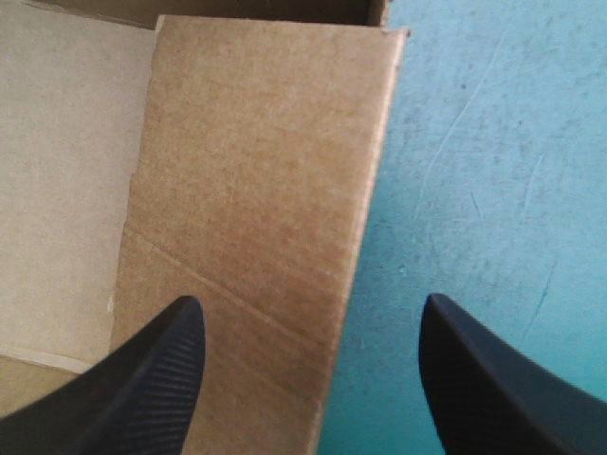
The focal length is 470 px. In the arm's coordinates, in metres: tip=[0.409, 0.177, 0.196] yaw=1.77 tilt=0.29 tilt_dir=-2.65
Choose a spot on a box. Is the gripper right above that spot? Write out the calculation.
Box: pixel (257, 171)
Spot straight below the gripper: (307, 328)
Gap right in the picture ≈ -0.016 m
Gap up in the picture ≈ 0.041 m
Picture right, in the arm's axes = (cos(yaw), sin(yaw)) = (cos(1.77), sin(1.77)) = (-0.198, 0.980)
Picture up, in the arm's axes = (-sin(yaw), cos(yaw)) = (-0.980, -0.198)
Move = gap right × picture right + gap up × picture up = -0.016 × (-0.198, 0.980) + 0.041 × (-0.980, -0.198) = (-0.037, -0.024) m
Goal = tip + move = (0.409, 0.177) + (-0.037, -0.024) = (0.372, 0.153) m
Length of the move = √((-0.037)² + (-0.024)²) = 0.044 m
Lined up (within 0.02 m)? 0.044 ≥ 0.02, so no
